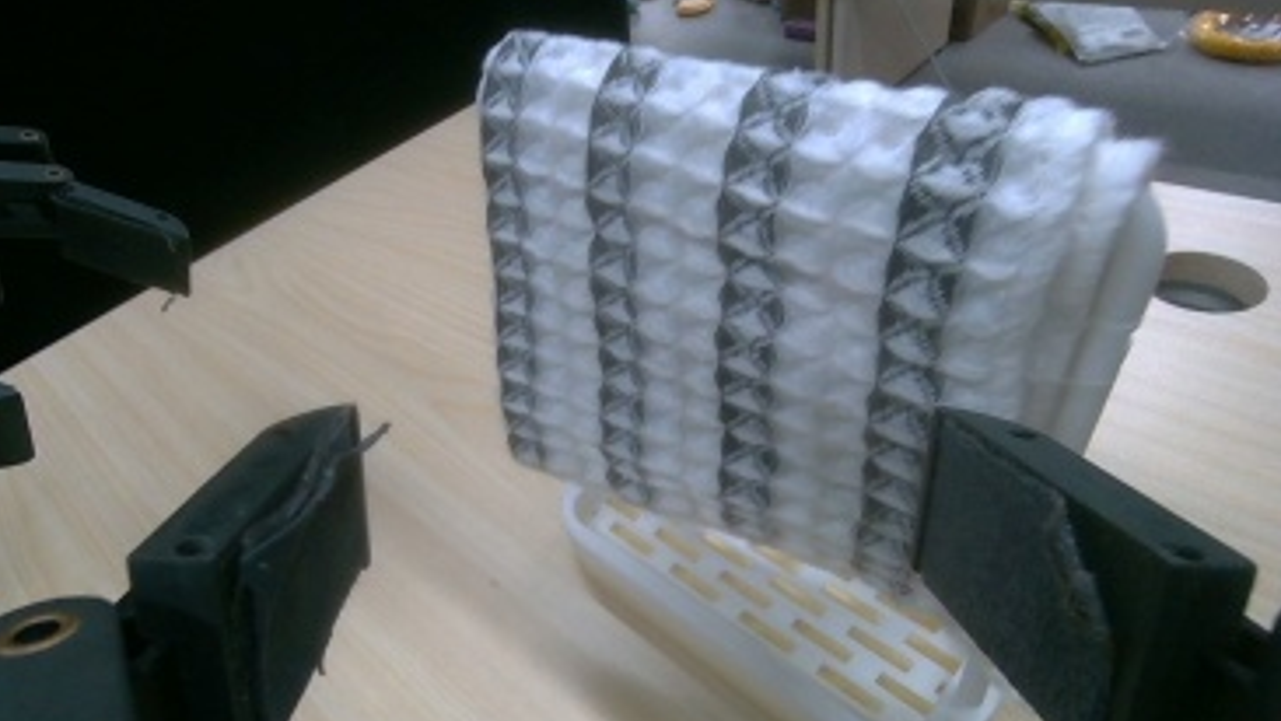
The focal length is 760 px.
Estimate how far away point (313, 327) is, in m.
0.465
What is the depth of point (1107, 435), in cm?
30.6
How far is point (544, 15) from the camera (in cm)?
138.5
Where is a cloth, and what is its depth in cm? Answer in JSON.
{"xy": [799, 246], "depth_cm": 14.4}
